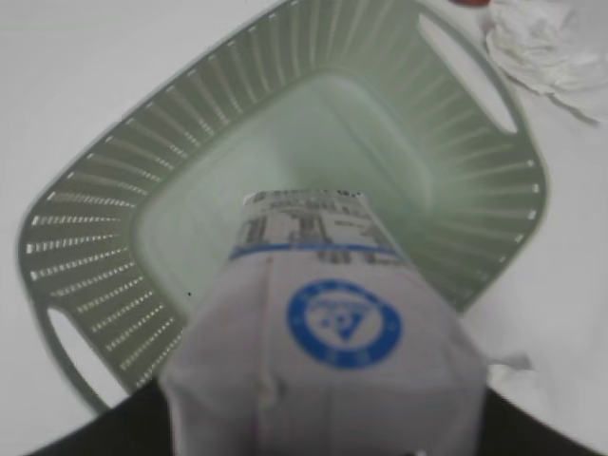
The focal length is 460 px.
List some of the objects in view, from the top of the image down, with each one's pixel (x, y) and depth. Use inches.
- crumpled white tissue: [541, 45]; 11.4 in
- green plastic basket: [132, 237]; 11.1 in

